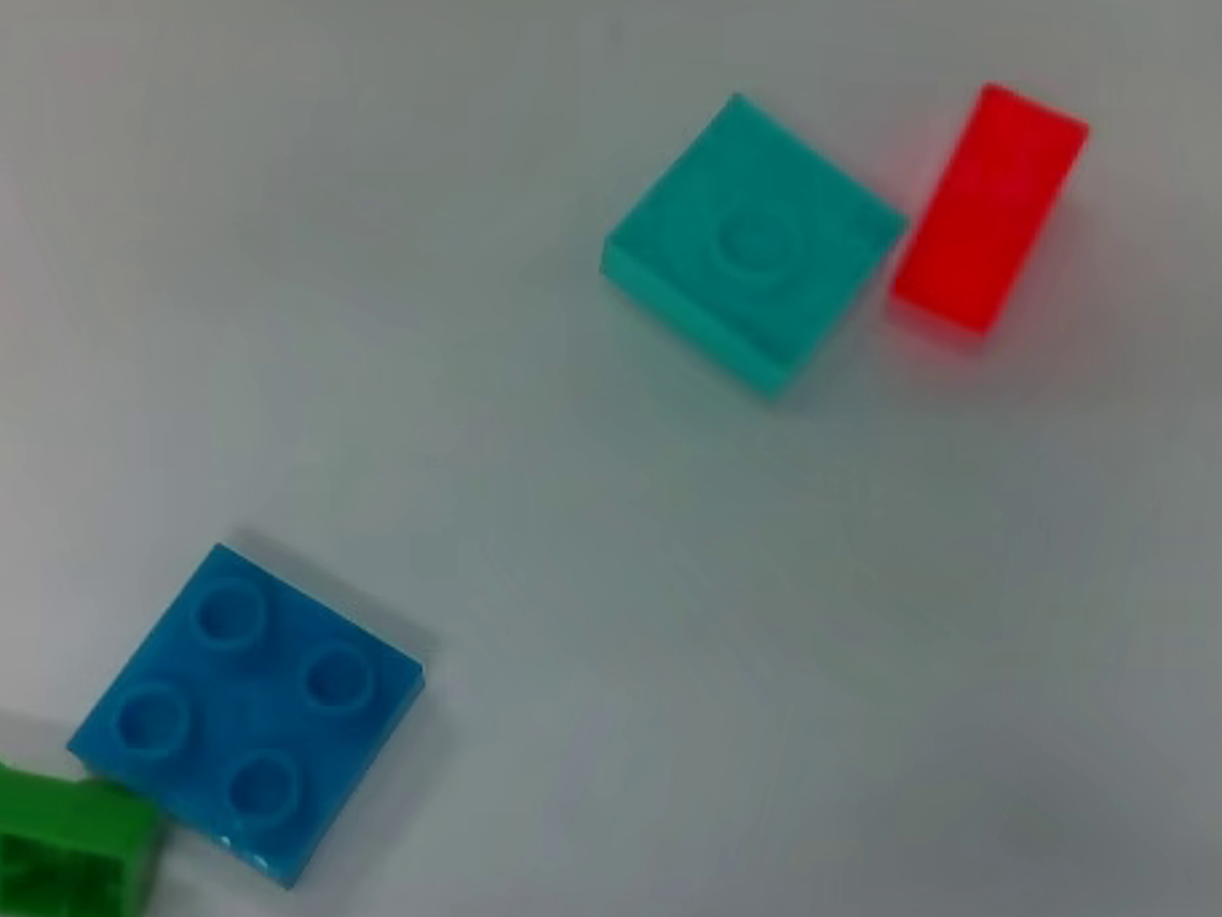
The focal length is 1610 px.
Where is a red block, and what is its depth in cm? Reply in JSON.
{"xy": [996, 207], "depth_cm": 22.3}
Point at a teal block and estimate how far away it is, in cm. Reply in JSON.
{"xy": [755, 244], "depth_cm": 22.3}
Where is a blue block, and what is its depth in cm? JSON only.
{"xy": [255, 709], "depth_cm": 19.6}
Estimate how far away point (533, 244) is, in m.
0.232
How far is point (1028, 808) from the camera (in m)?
0.213
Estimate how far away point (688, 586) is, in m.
0.218
